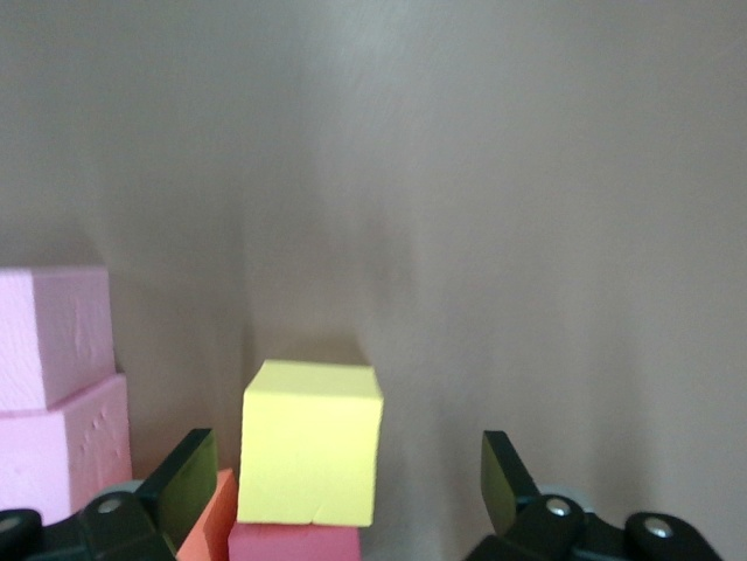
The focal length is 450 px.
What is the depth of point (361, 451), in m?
0.191
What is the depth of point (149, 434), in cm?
25.4
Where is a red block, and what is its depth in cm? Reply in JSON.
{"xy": [252, 542], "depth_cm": 19.0}
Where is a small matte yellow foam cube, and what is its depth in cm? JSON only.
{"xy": [312, 415], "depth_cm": 18.8}
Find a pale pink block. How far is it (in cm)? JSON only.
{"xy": [55, 314], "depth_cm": 19.9}
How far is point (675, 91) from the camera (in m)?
0.269
